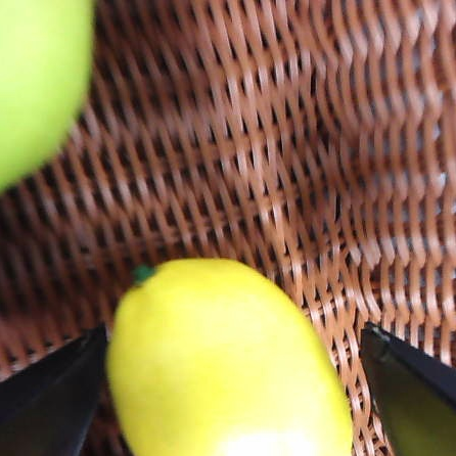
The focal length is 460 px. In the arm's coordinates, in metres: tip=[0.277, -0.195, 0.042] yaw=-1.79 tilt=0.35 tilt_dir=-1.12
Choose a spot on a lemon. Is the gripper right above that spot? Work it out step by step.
Lemon: pixel (228, 390)
Going straight down, the gripper lands at: (235, 339)
Offset right in the picture ≈ -0.009 m
Offset up in the picture ≈ -0.002 m
Picture right, in the arm's axes = (cos(yaw), sin(yaw)) = (cos(-1.79), sin(-1.79)) = (-0.217, -0.976)
Picture up, in the arm's axes = (-sin(yaw), cos(yaw)) = (0.976, -0.217)
Move = offset right × picture right + offset up × picture up = -0.009 × (-0.217, -0.976) + (-0.002) × (0.976, -0.217) = (0.000, 0.009) m
Goal = tip + move = (0.277, -0.195) + (0.000, 0.009) = (0.277, -0.186) m
Distance to move = √(0.000² + 0.009²) = 0.009 m
Lined up (within 0.02 m)? 0.009 < 0.02, so yes
